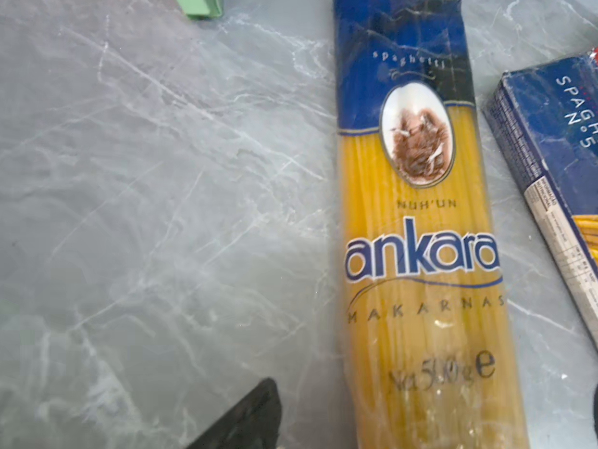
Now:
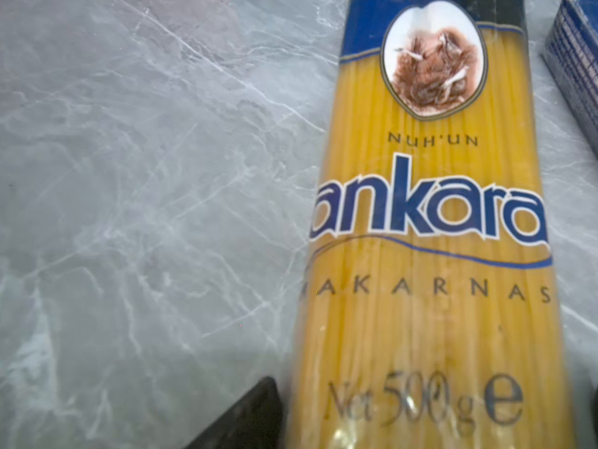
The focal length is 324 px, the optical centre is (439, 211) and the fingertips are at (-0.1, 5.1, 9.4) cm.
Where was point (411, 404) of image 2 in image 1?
[438, 376]
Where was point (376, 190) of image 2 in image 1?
[396, 246]
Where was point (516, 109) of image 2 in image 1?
[475, 174]
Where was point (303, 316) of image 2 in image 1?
[358, 335]
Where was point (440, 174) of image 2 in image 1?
[434, 230]
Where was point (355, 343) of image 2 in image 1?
[400, 347]
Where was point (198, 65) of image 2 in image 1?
[185, 112]
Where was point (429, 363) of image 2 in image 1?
[444, 352]
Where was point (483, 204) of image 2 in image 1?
[463, 248]
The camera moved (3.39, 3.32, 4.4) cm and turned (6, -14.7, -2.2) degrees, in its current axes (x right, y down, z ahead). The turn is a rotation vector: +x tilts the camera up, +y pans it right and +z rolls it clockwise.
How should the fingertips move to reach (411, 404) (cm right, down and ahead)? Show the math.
In image 1: (438, 376)
Lens distortion: small
Corrected for the turn = (438, 376) rotated by (-6, 14.7, 2.2) degrees = (518, 429)
Disparity in x = 518 - 411 = 107 px
Pixels from centre = 518 - 439 = 79 px
Depth = (focal length * move right - pixels from centre * move ahead) / disparity = (324 * 3.39 - 79 * 4.4) / 107 = (1098.36 - 347.6) / 107 = 750.76 / 107 = 7.0 cm
Right of the camera: about -0.6 cm
Down from the camera: about 3.9 cm
From the fingertips = (right, down, depth) - fingertips = (-0.6, 3.9, 7.0) - (-0.1, 5.1, 9.4) = (-0.5, -1.2, -2.4) cm
Between the fingers? no
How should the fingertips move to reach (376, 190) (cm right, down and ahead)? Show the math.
In image 1: (396, 246)
Lens distortion: small
Corrected for the turn = (396, 246) rotated by (-6, 14.7, 2.2) degrees = (478, 281)
Disparity in x = 478 - 376 = 102 px
Pixels from centre = 478 - 439 = 39 px
Depth = (focal length * move right - pixels from centre * move ahead) / disparity = (324 * 3.39 - 39 * 4.4) / 102 = (1098.36 - 171.6) / 102 = 926.76 / 102 = 9.1 cm
Right of the camera = (x - centre x) * depth / focal length = (376 - 439) * 9.1 / 324 = -1.8 cm
Down from the camera = (y - centre y) * depth / focal length = (190 - 211) * 9.1 / 324 = -0.6 cm
From the fingertips = (right, down, depth) - fingertips = (-1.8, -0.6, 9.1) - (-0.1, 5.1, 9.4) = (-1.7, -5.7, -0.3) cm
Between the fingers? no
